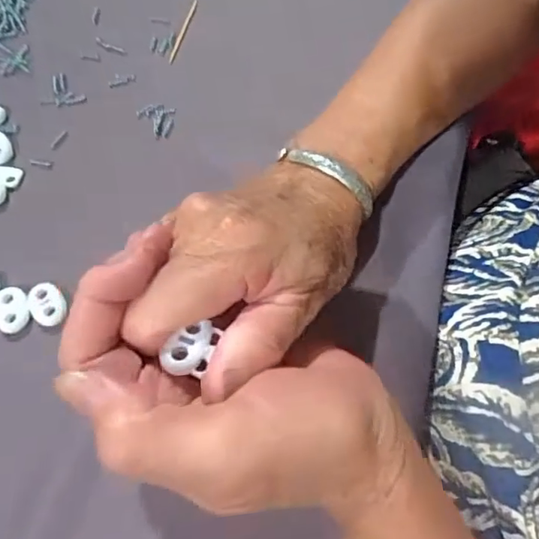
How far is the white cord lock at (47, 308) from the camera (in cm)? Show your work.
Edges: (47, 282), (47, 329)
Physical span ≈ 2.3 cm
Apparent span = 329 - 282 = 47 px
Focal length ≈ 520 px
Distance from the camera = focal length × physical span / apparent span = 520 × 2.3 / 47 = 25.4 cm
